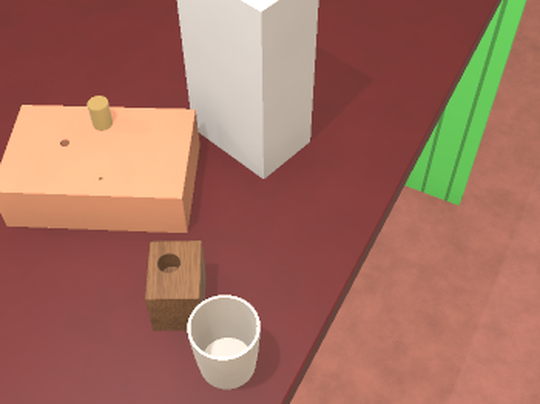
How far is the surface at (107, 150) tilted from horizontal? 0°
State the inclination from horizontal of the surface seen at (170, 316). 90°
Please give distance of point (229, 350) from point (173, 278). 0.082 metres
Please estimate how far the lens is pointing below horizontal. 52°
